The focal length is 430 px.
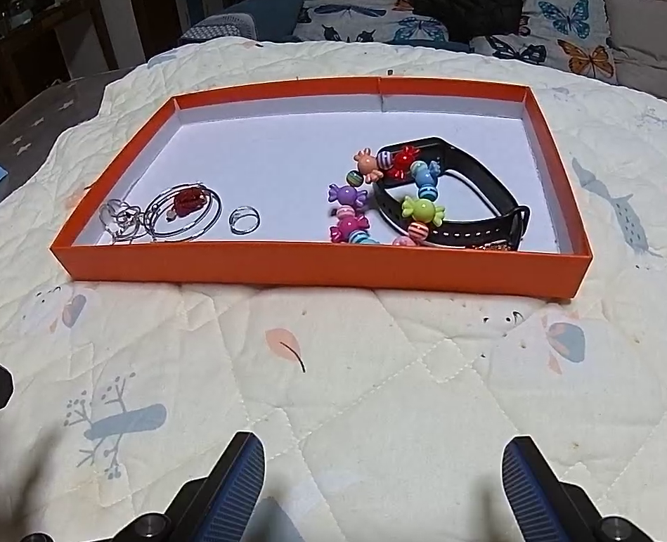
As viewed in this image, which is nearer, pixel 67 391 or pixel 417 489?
pixel 417 489

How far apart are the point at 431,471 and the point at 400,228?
0.416ft

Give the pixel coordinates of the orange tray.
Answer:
(323, 268)

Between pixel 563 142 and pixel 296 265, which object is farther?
pixel 563 142

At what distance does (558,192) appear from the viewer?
216 mm

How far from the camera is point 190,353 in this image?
195mm

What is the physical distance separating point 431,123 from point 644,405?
24.2cm

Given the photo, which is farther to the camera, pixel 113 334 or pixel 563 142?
pixel 563 142

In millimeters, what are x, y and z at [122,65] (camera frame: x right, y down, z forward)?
(-1391, -1365, 2356)

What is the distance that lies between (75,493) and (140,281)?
0.407 ft

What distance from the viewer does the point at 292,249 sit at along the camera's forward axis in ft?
0.634

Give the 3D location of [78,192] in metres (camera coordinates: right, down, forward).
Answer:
(-0.215, -0.072, 0.315)

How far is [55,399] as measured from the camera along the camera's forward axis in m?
0.183

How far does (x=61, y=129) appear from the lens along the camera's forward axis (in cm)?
45.5

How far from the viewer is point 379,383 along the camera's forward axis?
0.564ft

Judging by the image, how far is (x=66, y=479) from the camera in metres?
0.152

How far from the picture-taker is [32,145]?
0.443m

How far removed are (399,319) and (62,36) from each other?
326.2cm
